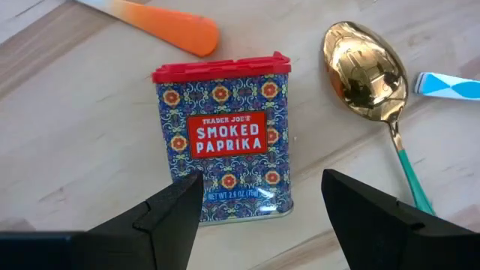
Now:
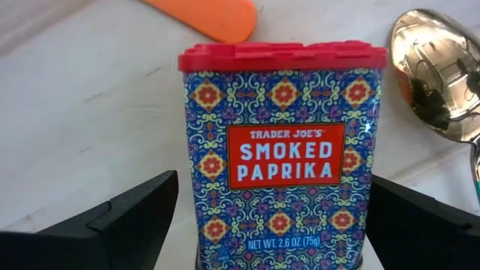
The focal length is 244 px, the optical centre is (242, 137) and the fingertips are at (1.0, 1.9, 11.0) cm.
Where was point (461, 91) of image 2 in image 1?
[380, 85]
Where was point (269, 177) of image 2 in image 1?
[218, 150]
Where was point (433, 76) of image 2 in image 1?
[361, 75]
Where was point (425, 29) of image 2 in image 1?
[355, 41]
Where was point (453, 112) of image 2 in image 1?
[375, 99]
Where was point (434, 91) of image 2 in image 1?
[364, 86]
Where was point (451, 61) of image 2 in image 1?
[373, 65]
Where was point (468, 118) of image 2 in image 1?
[385, 102]
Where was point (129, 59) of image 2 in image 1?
[127, 69]
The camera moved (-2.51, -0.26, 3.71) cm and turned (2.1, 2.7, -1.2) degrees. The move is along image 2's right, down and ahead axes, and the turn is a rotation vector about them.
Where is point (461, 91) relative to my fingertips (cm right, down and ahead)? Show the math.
In image 1: (380, 85)
Lens distortion: small
Corrected for the turn = (380, 85) rotated by (-2.1, -2.7, 1.2) degrees = (365, 98)
Disparity in x = 365 − 461 = -96 px
Pixels from centre = 365 − 242 = 123 px
Depth = (focal length × move right − pixels from centre × move ahead) / disparity = (244 × (-2.51) − 123 × 3.71) / (-96) = (-612.44 − 456.33) / (-96) = -1068.77 / (-96) = 11.1 cm
Right of the camera = (x − centre x) × depth / focal length = (461 − 242) × 11.1 / 244 = 10.0 cm
Down from the camera = (y − centre y) × depth / focal length = (91 − 137) × 11.1 / 244 = -2.1 cm
From the fingertips = (right, down, depth) − fingertips = (10.0, -2.1, 11.1) − (1.0, 1.9, 11.0) = (9.0, -4.0, 0.1) cm
Between the fingers? no
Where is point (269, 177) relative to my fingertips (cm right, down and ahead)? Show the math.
In image 1: (218, 150)
Lens distortion: small
Corrected for the turn = (218, 150) rotated by (-2.1, -2.7, 1.2) degrees = (206, 158)
Disparity in x = 206 − 269 = -63 px
Pixels from centre = 206 − 242 = -36 px
Depth = (focal length × move right − pixels from centre × move ahead) / disparity = (244 × (-2.51) − (-36) × 3.71) / (-63) = (-612.44 − (-133.56)) / (-63) = -478.88 / (-63) = 7.6 cm
Right of the camera = (x − centre x) × depth / focal length = (269 − 242) × 7.6 / 244 = 0.8 cm
Down from the camera = (y − centre y) × depth / focal length = (177 − 137) × 7.6 / 244 = 1.2 cm
From the fingertips = (right, down, depth) − fingertips = (0.8, 1.2, 7.6) − (1.0, 1.9, 11.0) = (-0.2, -0.7, -3.4) cm
Between the fingers? maybe
